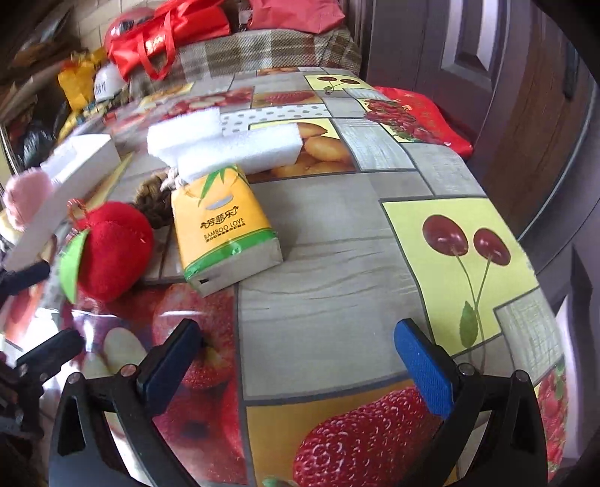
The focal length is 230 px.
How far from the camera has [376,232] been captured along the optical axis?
143 mm

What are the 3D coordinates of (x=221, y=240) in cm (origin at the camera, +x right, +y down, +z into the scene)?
(-3.7, -0.6, 10.9)

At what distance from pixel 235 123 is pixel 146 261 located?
207 mm

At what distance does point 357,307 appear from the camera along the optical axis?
0.376 feet

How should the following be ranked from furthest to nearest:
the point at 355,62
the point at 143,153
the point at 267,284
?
the point at 355,62, the point at 143,153, the point at 267,284

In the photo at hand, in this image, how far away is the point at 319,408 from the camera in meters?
0.086

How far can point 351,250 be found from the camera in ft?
0.445

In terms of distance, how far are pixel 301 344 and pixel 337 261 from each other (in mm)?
52

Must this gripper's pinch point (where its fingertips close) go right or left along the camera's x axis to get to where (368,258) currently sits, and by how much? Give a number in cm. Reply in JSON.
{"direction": "right", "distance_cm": 4.1}

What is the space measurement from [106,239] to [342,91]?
388mm

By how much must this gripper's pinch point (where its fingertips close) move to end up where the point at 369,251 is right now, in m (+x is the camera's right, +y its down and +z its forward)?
(0.042, -0.037, 0.005)

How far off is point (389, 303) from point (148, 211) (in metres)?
0.168

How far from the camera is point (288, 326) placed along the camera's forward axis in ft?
0.361

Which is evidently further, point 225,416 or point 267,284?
point 267,284

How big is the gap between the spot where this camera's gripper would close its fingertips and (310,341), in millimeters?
25

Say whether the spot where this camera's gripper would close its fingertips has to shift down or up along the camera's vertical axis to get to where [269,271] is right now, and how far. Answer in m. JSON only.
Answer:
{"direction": "up", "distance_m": 0.027}

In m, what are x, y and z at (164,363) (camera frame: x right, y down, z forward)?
(-0.051, 0.042, 0.070)

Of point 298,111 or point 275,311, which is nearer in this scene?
point 275,311

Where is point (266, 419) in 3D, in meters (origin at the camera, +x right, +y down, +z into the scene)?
(-0.014, 0.075, 0.084)

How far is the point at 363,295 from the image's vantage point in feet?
0.388

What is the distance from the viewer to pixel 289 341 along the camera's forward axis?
106 millimetres

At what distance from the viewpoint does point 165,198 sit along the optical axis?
14.7cm

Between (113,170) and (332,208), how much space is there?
273 mm

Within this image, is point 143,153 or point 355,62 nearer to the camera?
point 143,153

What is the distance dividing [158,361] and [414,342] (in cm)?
10.2

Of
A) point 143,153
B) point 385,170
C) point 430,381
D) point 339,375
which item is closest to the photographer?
point 430,381

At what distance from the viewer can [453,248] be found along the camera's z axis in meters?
0.133
